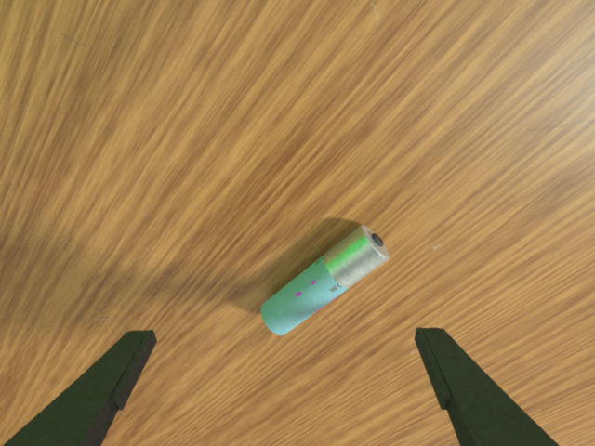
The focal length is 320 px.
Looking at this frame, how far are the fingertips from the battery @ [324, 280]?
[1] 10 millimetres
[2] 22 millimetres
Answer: 2
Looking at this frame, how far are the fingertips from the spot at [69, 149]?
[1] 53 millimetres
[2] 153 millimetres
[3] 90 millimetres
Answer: 3
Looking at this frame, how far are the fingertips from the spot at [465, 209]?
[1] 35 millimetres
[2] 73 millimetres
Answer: 2
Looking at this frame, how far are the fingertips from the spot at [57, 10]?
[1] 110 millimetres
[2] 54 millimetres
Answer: 1
